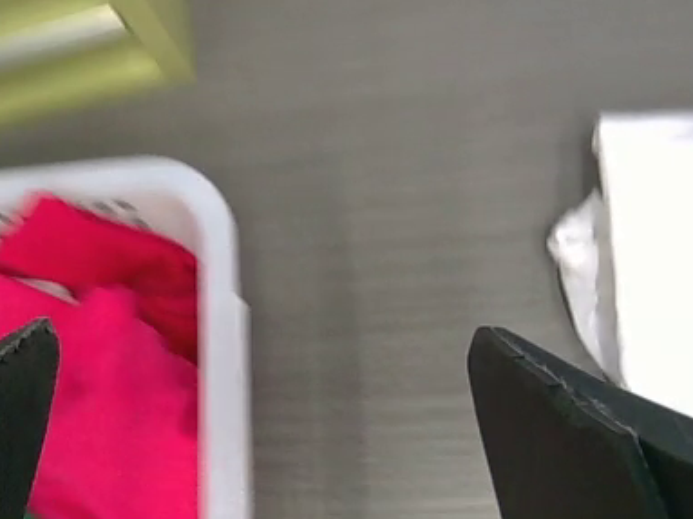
what is distance of the spot at pixel (279, 230) to the camera
(in centimetres) Round it. Return JSON.
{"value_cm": 40}
depth from camera for the spot at pixel (643, 22)
(in centimetres) Round it. Return JSON.
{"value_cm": 40}
Estimate how far the spot at pixel (337, 208) lies from the spot at pixel (643, 22) in the physical scene. (in centimetres) Round it. Return JSON.
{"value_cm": 20}
